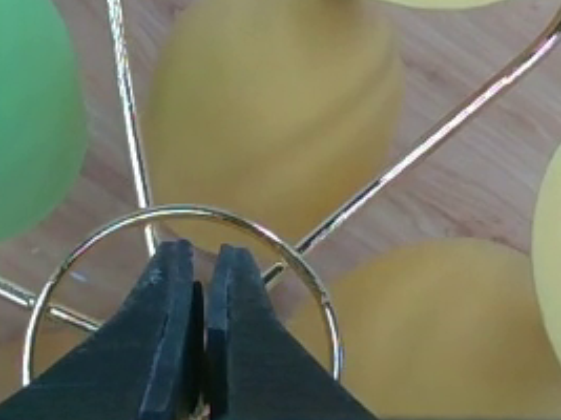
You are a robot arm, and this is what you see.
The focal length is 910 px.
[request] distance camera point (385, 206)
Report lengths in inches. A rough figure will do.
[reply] 21
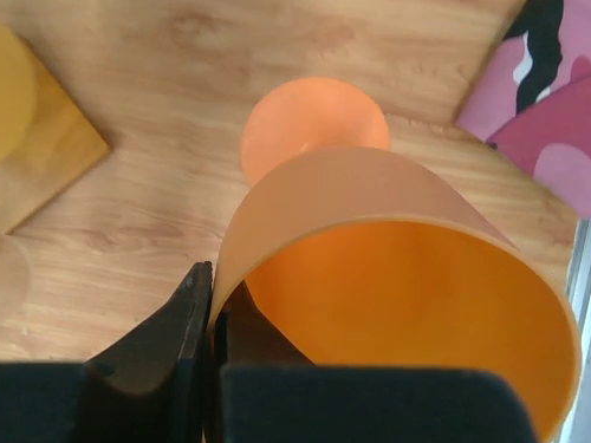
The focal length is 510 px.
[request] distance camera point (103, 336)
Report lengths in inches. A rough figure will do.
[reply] 17
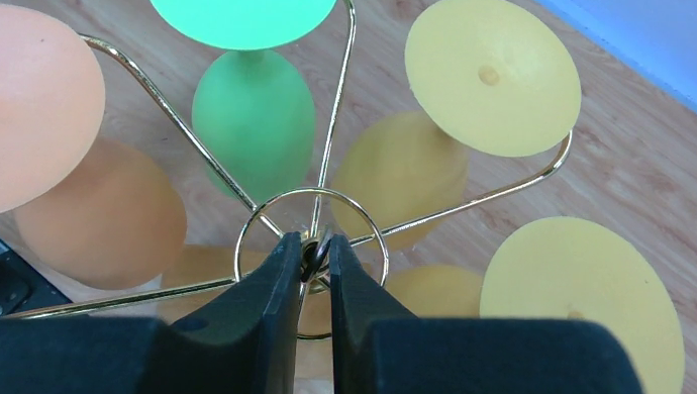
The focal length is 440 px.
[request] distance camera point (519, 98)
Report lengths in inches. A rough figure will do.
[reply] 7
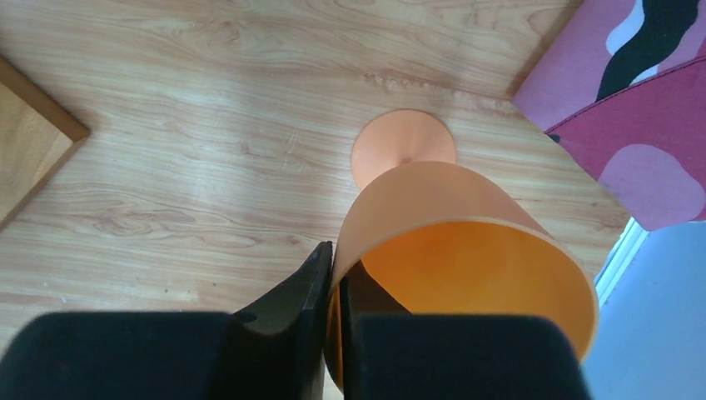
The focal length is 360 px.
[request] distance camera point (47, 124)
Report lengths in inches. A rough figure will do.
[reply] 9
